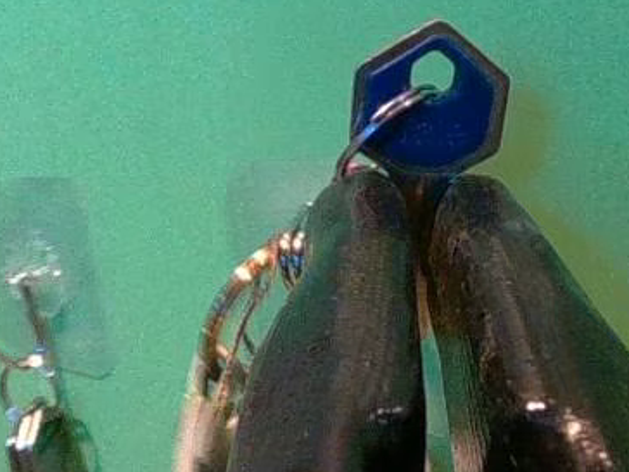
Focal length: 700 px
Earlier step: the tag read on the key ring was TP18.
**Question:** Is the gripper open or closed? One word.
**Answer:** Closed

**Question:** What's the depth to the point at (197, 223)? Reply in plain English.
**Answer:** 0.156 meters, roughly.

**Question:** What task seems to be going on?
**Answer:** The gripper is handling a key on a ring, seemingly to hang it on or take it off a hook.

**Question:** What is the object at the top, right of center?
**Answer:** A blue-headed key

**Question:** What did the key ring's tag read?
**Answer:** TP18

